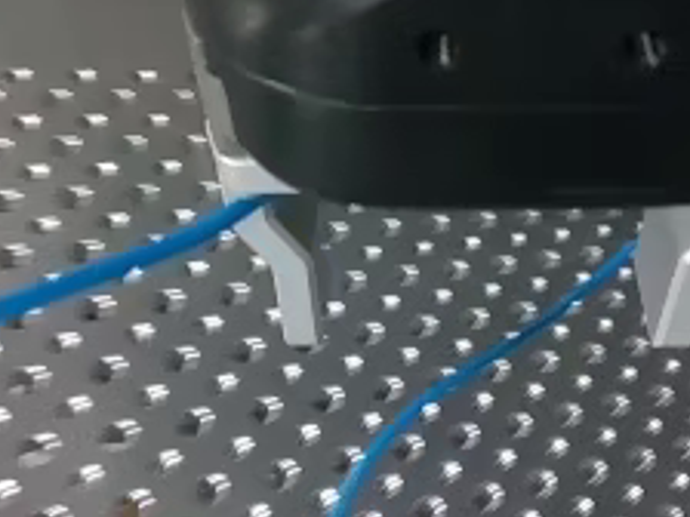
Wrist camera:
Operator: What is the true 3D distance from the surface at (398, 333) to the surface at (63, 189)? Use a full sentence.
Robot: A straight line from the surface at (398, 333) to the surface at (63, 189) would be 4.5 inches long.
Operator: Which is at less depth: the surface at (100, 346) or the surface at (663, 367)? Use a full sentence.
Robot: Of the surface at (100, 346) and the surface at (663, 367), the lower depth value goes to the surface at (100, 346).
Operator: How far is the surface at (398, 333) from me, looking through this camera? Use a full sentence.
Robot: Along the camera's viewing axis, the surface at (398, 333) is 11.9 inches out.
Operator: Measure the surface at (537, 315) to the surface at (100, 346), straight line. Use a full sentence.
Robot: The segment joining the surface at (537, 315) and the surface at (100, 346) has a length of 5.8 inches.
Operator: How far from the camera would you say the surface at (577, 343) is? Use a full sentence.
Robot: The surface at (577, 343) has a depth from the camera of 12.6 inches.
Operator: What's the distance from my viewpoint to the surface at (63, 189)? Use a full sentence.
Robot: The z-distance from the camera to the surface at (63, 189) is 11.6 inches.
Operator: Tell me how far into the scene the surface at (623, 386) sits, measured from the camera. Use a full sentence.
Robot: The surface at (623, 386) appears at a camera distance of 12.4 inches.
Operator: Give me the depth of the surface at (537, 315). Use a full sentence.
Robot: The camera depth at the surface at (537, 315) is 12.7 inches.
